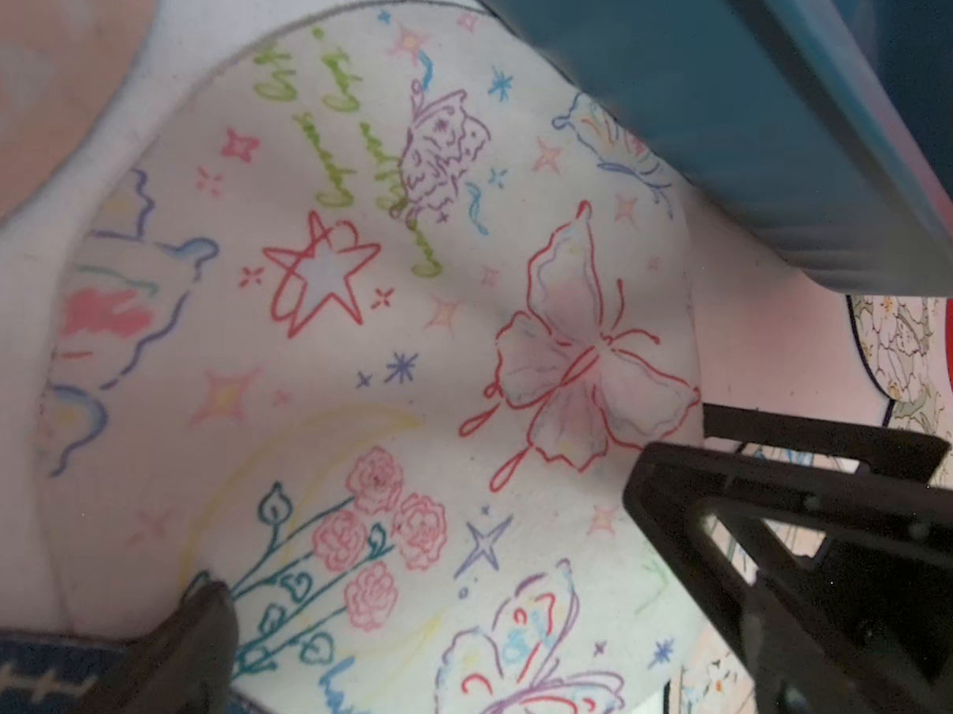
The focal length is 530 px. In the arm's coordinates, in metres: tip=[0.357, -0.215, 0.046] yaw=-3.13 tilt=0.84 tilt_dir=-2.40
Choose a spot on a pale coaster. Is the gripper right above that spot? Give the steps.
Pale coaster: pixel (377, 347)
Spot straight below the gripper: (392, 557)
Offset right in the image ≈ -0.004 m
Offset up in the image ≈ 0.044 m
Image right, in the arm's axes = (cos(yaw), sin(yaw)) = (cos(-3.13), sin(-3.13)) = (-1.000, -0.012)
Image up, in the arm's axes = (-sin(yaw), cos(yaw)) = (0.012, -1.000)
Move = offset right × image right + offset up × image up = -0.004 × (-1.000, -0.012) + 0.044 × (0.012, -1.000) = (0.005, -0.044) m
Goal = tip + move = (0.357, -0.215) + (0.005, -0.044) = (0.362, -0.259) m
Distance to move = √(0.005² + (-0.044)²) = 0.044 m
Lined up (within 0.02 m)? 0.044 ≥ 0.02, so no
